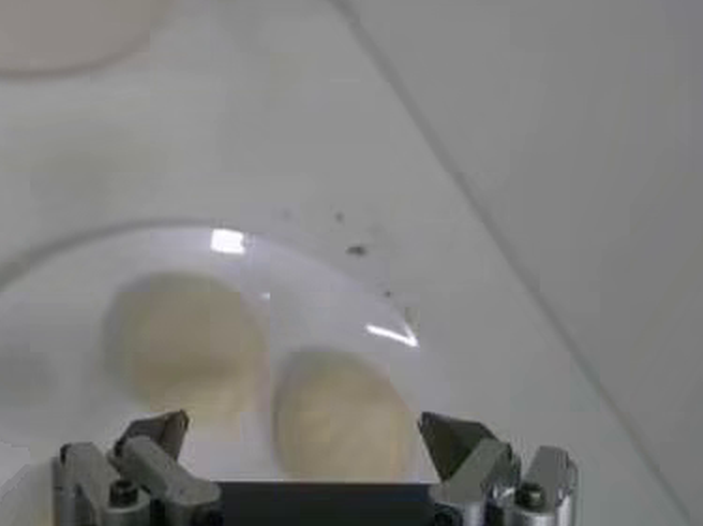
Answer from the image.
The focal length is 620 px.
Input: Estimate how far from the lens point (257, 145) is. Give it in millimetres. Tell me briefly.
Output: Point (257, 145) is at a depth of 410 mm.
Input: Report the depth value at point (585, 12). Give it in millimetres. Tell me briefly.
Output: Looking through the camera, point (585, 12) is about 462 mm away.
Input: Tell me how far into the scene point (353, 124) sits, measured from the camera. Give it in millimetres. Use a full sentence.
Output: The distance between the camera and point (353, 124) comes out to 463 mm.
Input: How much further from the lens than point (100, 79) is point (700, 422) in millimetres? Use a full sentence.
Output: The depth of point (700, 422) minus the depth of point (100, 79) comes out to 65 mm.
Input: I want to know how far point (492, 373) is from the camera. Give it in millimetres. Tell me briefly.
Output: The depth of point (492, 373) is 419 mm.
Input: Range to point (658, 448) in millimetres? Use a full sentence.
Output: From where the picture was taken, point (658, 448) is about 461 mm away.
